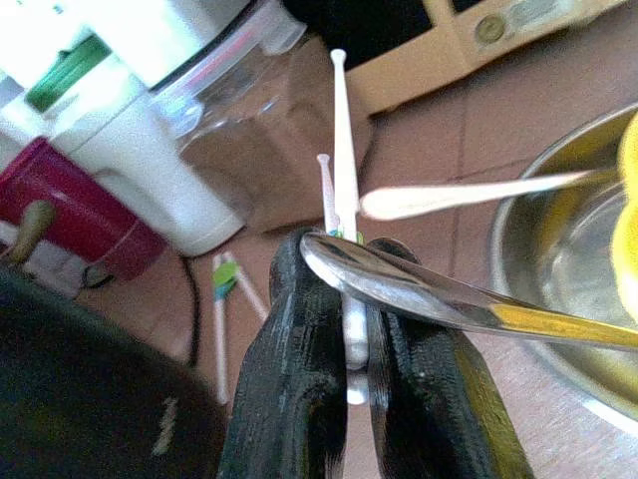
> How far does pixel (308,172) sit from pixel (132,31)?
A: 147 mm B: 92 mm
A
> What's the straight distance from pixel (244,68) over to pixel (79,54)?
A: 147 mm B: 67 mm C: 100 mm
A
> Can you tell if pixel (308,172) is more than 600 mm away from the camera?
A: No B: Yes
A
